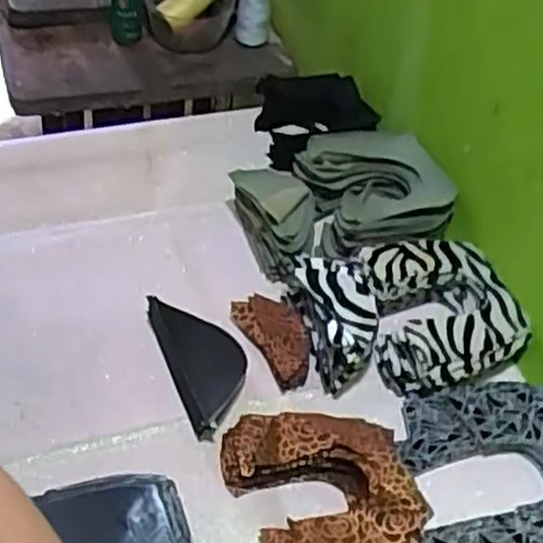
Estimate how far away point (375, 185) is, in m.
0.814
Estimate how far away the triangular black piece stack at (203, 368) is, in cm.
72.2
